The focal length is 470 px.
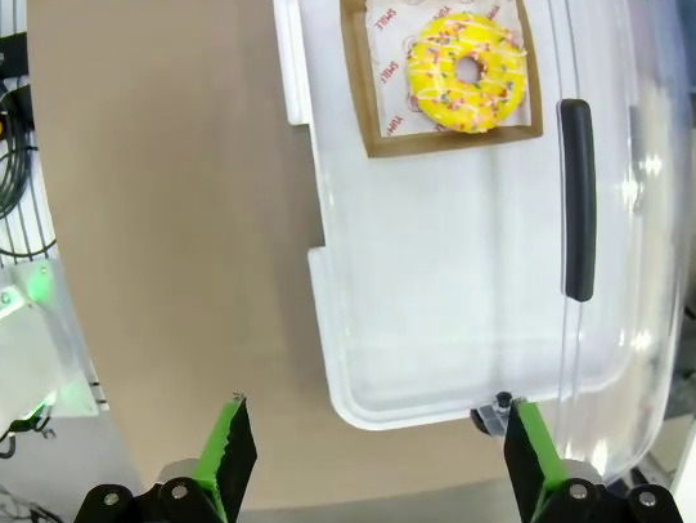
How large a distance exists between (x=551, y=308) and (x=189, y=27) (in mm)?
407

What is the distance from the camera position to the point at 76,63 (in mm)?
342

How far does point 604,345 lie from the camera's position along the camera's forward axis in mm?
419

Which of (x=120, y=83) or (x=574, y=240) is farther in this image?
(x=120, y=83)

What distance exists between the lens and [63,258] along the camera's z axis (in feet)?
1.282

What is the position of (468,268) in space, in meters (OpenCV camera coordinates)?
(0.105, 0.006, 0.397)

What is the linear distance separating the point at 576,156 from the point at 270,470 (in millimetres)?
428

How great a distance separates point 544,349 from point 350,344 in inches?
7.45

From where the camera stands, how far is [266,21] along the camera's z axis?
1.123ft

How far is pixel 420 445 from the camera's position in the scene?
456 mm

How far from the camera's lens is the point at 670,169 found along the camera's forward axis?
34.3cm

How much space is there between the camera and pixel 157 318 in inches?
16.09

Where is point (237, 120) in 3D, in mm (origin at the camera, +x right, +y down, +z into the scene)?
(-91, -116, 364)

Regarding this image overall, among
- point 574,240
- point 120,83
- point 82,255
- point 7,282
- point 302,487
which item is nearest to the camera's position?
point 574,240

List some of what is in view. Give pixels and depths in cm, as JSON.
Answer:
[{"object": "yellow sprinkled donut", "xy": [467, 54], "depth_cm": 32.5}, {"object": "black handle", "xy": [574, 201], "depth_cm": 18.7}]

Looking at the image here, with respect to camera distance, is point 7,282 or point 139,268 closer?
point 139,268

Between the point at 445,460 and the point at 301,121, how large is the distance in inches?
14.55

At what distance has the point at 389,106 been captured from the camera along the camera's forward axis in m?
0.358
